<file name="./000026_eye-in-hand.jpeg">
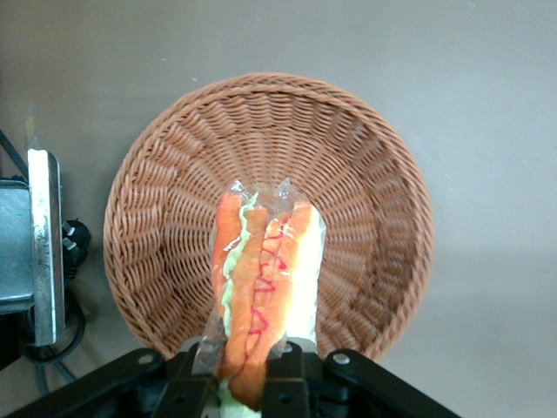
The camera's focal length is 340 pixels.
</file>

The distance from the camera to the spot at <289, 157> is 33.1cm.
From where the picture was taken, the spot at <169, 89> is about 33.6cm away.
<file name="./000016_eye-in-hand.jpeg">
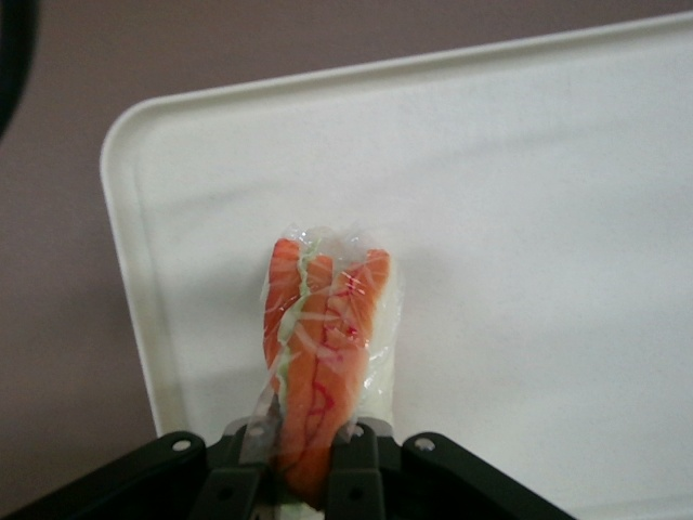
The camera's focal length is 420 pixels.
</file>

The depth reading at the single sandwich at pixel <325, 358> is 12.4cm.
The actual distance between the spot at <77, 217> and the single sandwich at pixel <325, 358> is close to 17.5cm.
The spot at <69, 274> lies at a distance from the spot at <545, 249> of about 25.1cm.
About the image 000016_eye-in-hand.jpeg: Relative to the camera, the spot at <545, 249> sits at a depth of 21.7cm.
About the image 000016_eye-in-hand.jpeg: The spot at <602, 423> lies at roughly 22.7cm from the camera.
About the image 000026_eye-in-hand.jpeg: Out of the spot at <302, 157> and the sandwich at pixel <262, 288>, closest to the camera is the sandwich at pixel <262, 288>.
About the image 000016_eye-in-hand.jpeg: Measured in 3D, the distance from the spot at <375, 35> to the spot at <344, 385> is 17.3cm.
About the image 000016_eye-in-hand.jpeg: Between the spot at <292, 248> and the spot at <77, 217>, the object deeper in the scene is the spot at <77, 217>.
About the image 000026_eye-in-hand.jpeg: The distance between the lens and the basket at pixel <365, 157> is 32.3cm.
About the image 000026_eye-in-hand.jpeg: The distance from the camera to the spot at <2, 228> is 29.0cm.
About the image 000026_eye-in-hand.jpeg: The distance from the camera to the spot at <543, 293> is 38.2cm.
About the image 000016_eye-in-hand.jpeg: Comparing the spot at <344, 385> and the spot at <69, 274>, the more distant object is the spot at <69, 274>.
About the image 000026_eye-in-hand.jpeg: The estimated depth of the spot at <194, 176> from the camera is 32.9cm.
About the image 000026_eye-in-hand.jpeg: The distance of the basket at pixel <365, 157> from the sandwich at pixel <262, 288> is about 23.1cm.
